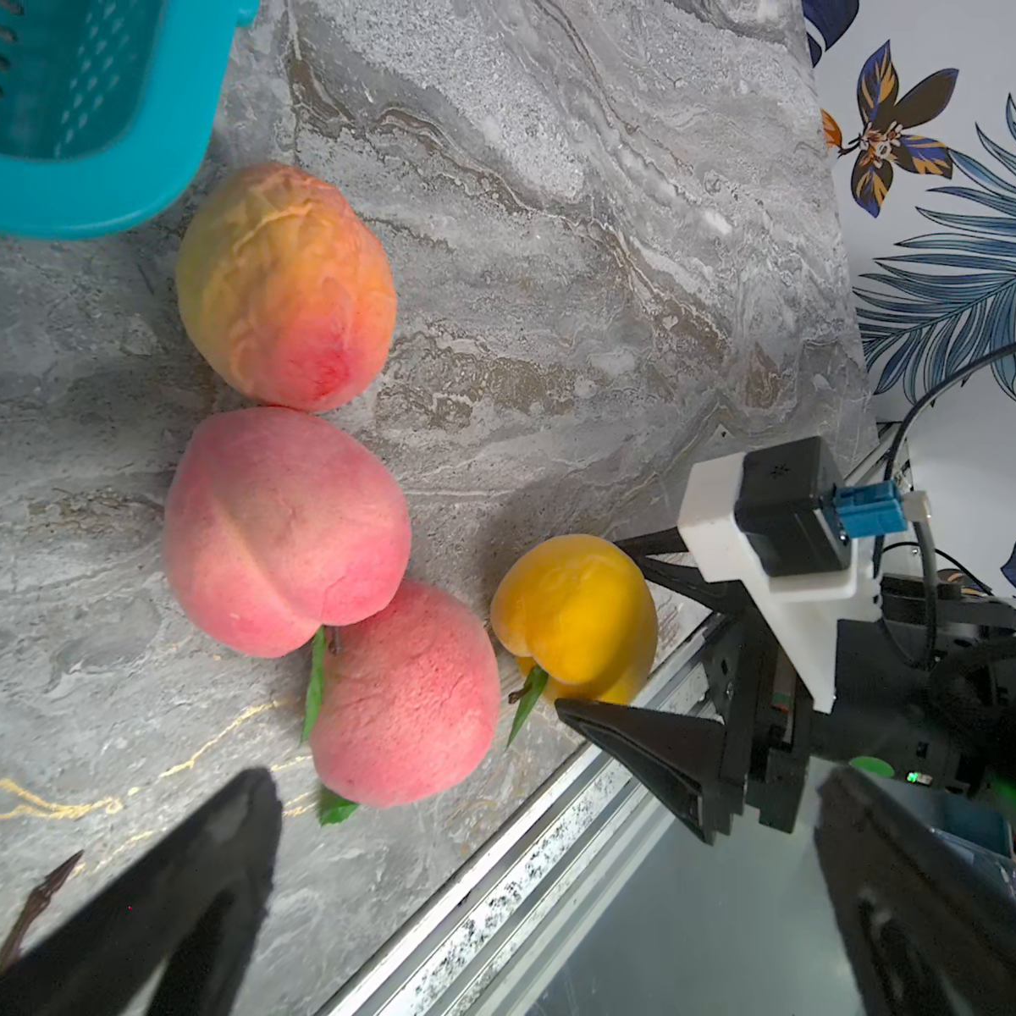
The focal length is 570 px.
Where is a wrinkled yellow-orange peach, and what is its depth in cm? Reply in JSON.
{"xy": [286, 290], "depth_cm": 16.8}
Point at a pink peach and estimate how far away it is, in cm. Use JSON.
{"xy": [286, 510], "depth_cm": 16.3}
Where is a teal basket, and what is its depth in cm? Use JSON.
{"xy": [20, 118], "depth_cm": 17.9}
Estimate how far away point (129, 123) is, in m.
0.116
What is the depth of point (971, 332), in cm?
55.4
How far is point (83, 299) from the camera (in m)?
0.191
